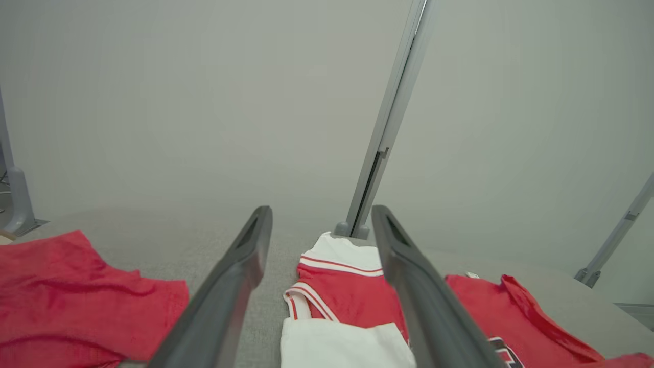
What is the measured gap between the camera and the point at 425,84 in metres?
0.669

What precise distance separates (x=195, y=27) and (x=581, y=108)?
1.094 meters

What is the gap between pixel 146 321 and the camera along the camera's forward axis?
8.18 inches

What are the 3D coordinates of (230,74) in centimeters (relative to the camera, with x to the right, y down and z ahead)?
(-24.0, -29.5, 60.9)

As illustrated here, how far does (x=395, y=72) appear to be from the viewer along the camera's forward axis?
651 mm

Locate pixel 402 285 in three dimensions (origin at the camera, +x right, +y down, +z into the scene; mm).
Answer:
(23, 27, 76)

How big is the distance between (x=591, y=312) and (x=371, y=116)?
0.626 m

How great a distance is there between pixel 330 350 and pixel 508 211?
34.41 inches

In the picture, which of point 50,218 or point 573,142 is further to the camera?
point 573,142

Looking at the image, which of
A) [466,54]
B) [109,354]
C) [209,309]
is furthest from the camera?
[466,54]

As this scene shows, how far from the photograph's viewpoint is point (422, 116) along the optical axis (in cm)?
70.2

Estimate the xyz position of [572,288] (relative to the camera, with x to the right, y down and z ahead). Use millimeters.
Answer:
(531, 204, 521)

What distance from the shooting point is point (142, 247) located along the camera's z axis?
0.319 meters

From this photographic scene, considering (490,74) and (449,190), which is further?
(449,190)

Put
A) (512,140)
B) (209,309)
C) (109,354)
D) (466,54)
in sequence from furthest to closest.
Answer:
1. (512,140)
2. (466,54)
3. (109,354)
4. (209,309)

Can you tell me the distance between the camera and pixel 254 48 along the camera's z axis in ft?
1.944

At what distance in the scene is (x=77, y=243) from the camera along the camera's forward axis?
206mm

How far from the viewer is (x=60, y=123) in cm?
60.3

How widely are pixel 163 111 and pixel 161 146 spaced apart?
3.75 inches

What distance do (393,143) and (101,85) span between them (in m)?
0.759

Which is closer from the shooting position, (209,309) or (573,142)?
(209,309)

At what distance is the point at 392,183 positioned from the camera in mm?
774

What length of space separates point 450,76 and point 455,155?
0.226m
